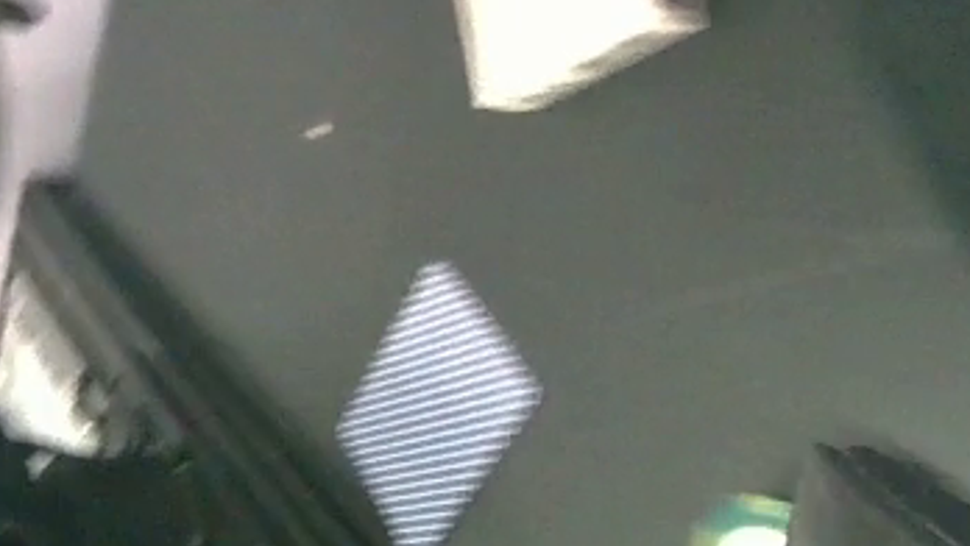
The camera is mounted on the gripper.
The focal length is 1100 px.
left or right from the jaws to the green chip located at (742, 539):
right
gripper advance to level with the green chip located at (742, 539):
10.1 cm
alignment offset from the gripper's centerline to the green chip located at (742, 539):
right: 8.4 cm; down: 11.0 cm
